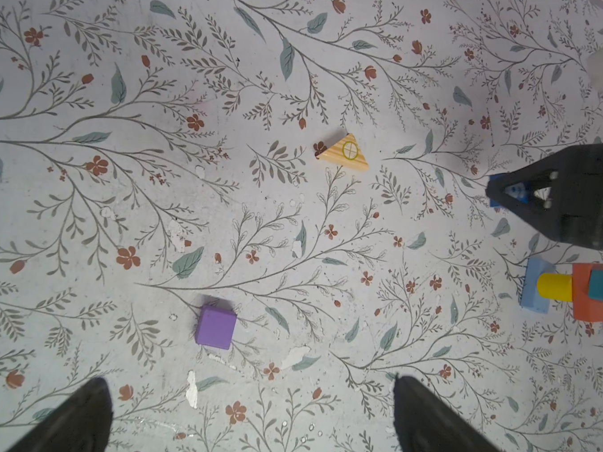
Which would survive longer if the image were gradually cropped from the left: the purple cube at (216,323) or the tan triangle? the tan triangle
After a quarter turn clockwise, is the purple cube at (216,323) above or below the tan triangle? above
